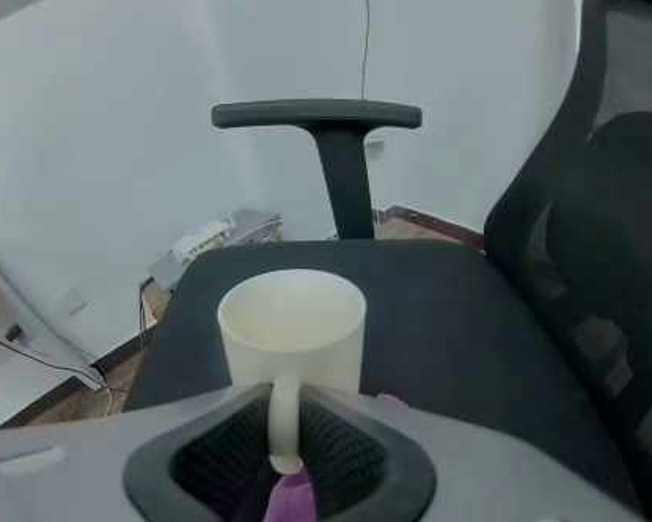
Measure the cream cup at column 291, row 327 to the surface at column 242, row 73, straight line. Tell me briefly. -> Approximately 35.4 inches.
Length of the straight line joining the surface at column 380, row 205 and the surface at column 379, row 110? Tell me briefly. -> 39.4 inches
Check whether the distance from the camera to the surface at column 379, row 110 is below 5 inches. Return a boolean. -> false
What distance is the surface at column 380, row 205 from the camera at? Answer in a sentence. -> It's 47.9 inches away.
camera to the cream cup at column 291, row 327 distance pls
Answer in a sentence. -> The camera is 5.0 inches from the cream cup at column 291, row 327.
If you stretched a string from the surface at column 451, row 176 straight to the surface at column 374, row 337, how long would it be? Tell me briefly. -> About 38.2 inches apart.
